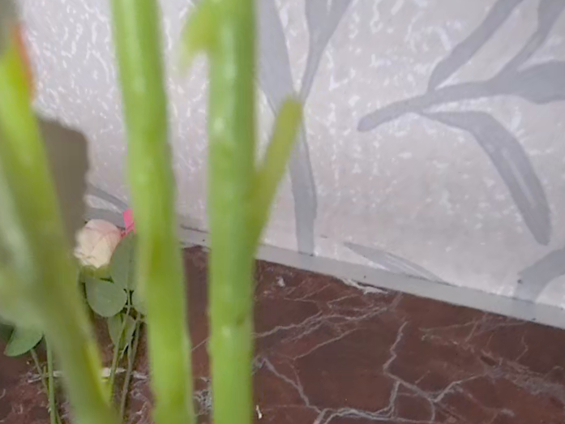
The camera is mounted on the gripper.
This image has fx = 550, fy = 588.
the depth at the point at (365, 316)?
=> 0.502 m
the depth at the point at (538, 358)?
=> 0.451 m
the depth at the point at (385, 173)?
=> 0.513 m
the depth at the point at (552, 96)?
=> 0.428 m
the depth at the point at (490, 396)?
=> 0.428 m
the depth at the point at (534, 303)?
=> 0.511 m
